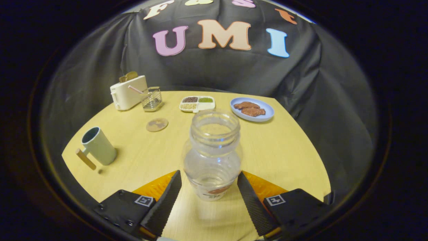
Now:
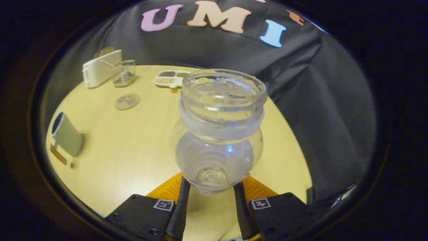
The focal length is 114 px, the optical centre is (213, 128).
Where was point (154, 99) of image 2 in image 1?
[180, 122]
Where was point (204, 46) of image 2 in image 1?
[219, 69]
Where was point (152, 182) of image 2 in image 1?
hidden
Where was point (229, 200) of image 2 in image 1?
[242, 209]
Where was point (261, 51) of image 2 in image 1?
[272, 65]
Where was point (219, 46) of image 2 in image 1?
[233, 67]
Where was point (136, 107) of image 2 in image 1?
[165, 130]
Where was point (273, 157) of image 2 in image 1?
[291, 169]
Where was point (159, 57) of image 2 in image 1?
[181, 83]
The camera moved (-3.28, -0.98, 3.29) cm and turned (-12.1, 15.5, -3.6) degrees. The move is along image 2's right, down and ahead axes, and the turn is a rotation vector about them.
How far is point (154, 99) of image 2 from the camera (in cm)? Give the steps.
In image 1: (180, 122)
Lens distortion: too large to triangulate
Depth ~ 29.7 cm
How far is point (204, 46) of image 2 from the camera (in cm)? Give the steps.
In image 1: (219, 69)
Lens distortion: too large to triangulate
Depth ~ 48.8 cm
